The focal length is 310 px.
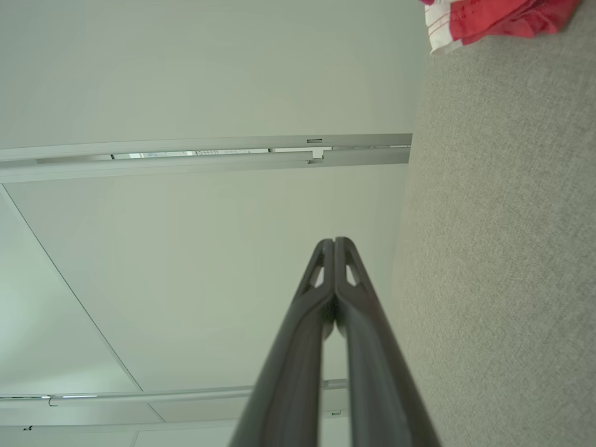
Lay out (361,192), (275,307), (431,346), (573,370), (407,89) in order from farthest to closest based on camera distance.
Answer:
(275,307)
(361,192)
(407,89)
(431,346)
(573,370)

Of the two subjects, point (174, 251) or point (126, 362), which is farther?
point (126, 362)

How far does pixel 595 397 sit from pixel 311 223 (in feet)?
2.288

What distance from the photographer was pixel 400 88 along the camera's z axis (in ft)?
2.095

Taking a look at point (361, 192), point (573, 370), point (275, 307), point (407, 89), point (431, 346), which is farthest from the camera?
point (275, 307)

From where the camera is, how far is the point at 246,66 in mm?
627

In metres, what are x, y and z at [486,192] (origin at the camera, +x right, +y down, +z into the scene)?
(0.134, -0.022, 0.206)

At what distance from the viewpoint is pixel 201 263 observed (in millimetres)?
875

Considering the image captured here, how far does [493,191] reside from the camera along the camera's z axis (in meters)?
0.198

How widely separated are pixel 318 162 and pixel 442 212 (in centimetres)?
47.4

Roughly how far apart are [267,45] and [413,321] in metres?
0.563

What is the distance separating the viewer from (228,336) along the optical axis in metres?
1.048

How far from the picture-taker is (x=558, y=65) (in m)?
0.140

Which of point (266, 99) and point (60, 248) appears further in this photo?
point (60, 248)

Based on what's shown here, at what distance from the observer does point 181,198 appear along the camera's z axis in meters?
0.768

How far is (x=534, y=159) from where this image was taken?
0.522 ft

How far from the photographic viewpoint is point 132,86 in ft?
2.141

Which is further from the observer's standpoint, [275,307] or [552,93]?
[275,307]

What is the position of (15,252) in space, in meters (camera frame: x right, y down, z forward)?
(-0.733, 0.075, 0.834)

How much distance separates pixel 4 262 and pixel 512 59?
1.152m

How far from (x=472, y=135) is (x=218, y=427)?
151.9cm

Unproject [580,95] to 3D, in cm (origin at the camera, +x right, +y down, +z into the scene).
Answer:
(13.2, -6.0, 12.8)

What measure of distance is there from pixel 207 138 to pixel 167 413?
1.178m
